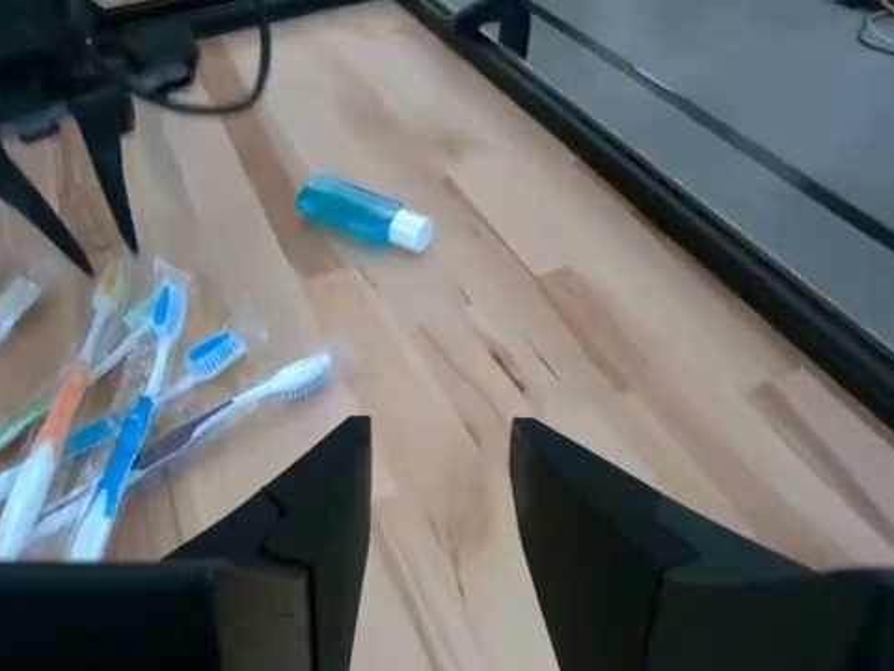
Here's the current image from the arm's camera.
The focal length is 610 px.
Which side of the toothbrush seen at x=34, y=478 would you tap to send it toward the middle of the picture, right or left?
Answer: Left.
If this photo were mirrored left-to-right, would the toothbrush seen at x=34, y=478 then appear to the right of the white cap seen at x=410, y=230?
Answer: Yes.
